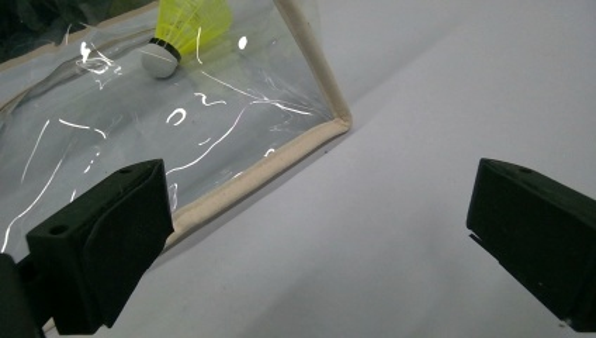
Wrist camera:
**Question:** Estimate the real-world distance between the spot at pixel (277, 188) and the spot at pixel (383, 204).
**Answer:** That's roughly 5.3 centimeters.

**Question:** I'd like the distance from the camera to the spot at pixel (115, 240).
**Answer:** 6.6 centimeters or so.

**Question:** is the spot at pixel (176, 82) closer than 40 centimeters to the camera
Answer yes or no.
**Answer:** Yes

